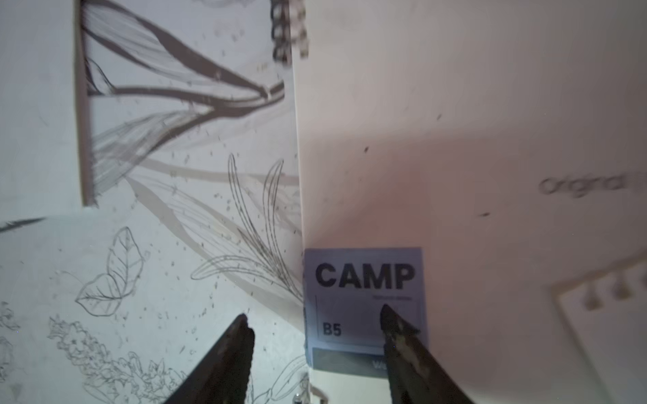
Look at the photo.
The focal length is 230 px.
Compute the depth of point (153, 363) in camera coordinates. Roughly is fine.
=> The depth of point (153, 363) is 6 in.
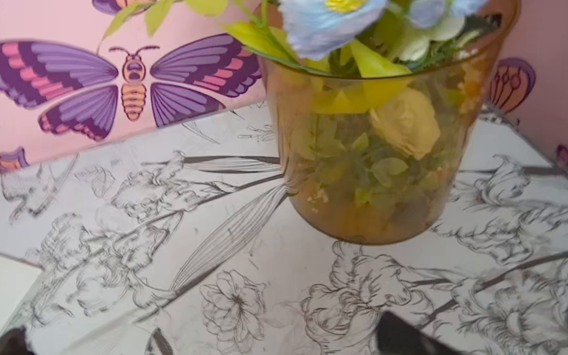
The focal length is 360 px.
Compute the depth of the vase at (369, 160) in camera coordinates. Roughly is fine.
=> The depth of the vase at (369, 160) is 11 in.
